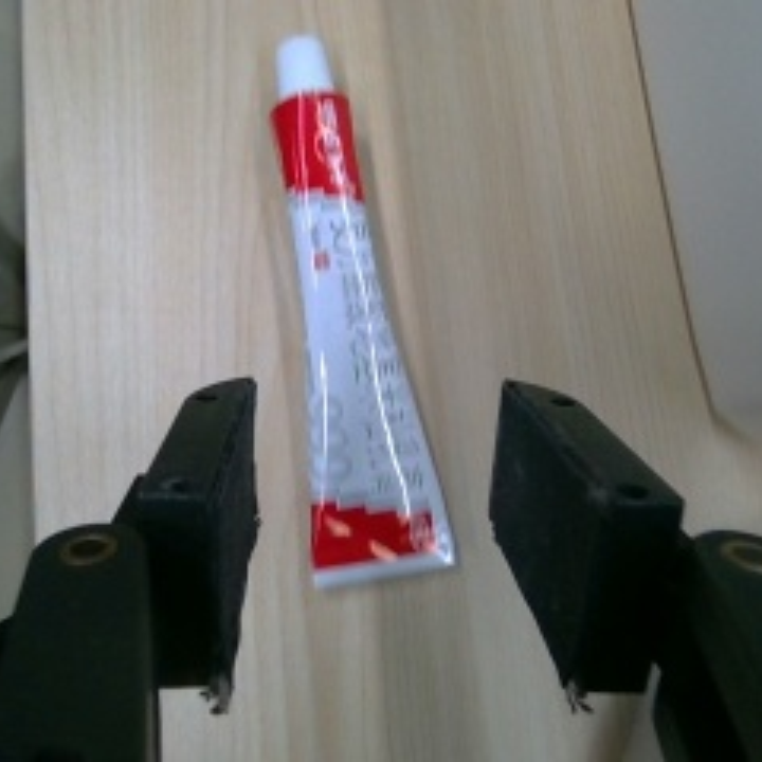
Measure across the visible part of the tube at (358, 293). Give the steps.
True span ≈ 11.7 cm
Endpoints: (340, 96), (385, 577)
Span in the image = √((385 - 340)² + (577 - 96)²) = 483 px
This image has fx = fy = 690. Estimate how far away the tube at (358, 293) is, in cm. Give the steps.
Distance = focal length · true span / span in the image = 690 · 11.7 / 483 = 16.7 cm
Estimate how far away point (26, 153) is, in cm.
19.1
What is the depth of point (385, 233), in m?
0.184
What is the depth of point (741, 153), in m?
0.142
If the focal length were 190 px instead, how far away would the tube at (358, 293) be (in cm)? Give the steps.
Distance = focal length · true span / span in the image = 190 · 11.7 / 483 = 4.6 cm
